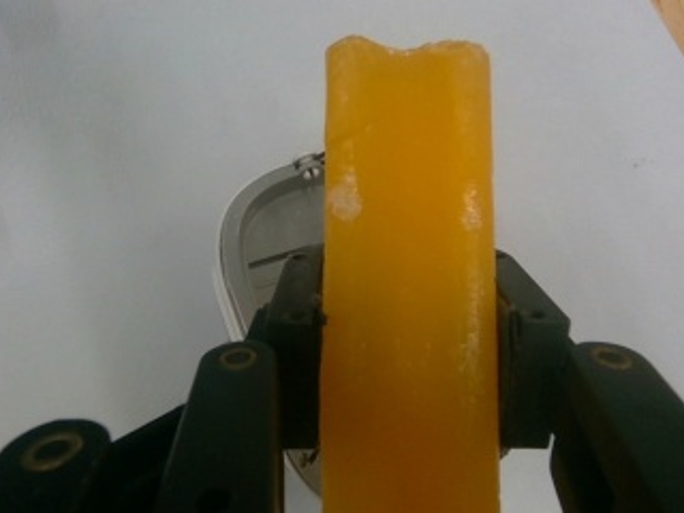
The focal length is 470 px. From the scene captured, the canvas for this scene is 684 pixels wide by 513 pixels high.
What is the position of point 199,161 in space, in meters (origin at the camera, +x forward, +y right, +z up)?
(0.225, -0.068, 0.046)

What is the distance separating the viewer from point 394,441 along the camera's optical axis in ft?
0.250

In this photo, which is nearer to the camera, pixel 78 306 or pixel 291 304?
pixel 291 304

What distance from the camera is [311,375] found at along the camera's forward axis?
7.7cm

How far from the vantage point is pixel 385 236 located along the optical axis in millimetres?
79

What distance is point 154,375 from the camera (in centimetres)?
20.4

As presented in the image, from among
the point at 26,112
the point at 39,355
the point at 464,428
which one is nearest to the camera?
the point at 464,428

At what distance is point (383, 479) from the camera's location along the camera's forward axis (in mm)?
76

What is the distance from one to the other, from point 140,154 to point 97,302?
7.2cm

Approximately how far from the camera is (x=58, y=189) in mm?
223

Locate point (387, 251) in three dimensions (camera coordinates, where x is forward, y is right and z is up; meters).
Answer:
(0.078, 0.008, 0.001)

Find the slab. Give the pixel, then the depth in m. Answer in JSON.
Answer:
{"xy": [407, 244], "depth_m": 0.078}

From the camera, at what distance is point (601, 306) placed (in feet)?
0.682

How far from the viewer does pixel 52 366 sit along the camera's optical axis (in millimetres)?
206

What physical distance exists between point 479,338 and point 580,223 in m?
0.170

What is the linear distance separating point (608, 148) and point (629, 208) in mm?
32

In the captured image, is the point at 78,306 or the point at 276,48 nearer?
the point at 78,306

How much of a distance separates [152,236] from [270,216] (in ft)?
0.246
